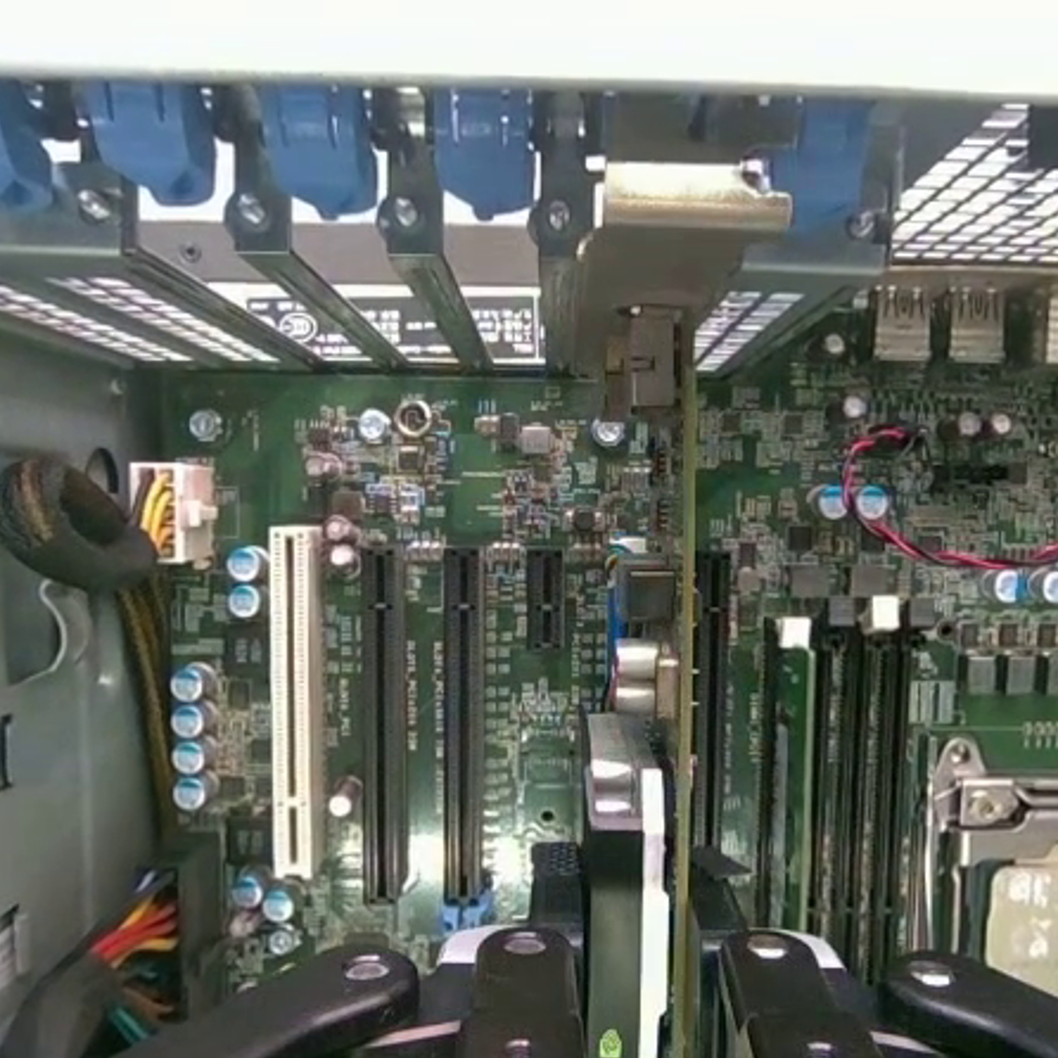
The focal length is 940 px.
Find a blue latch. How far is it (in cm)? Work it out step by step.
Pixel: (319, 134)
Edge pixels: (268, 158), (368, 140)
Size in pixels = sqrt((368 - 268)^2 + (158 - 140)^2) = 102 px
True size: about 1.2 cm
Depth = focal length * true size / size in pixels = 940 * 1.2 / 102 = 11.1 cm
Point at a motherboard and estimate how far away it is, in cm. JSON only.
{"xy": [518, 473], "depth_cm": 23.5}
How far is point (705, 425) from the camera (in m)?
0.23
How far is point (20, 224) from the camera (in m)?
0.12
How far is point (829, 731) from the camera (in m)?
0.24
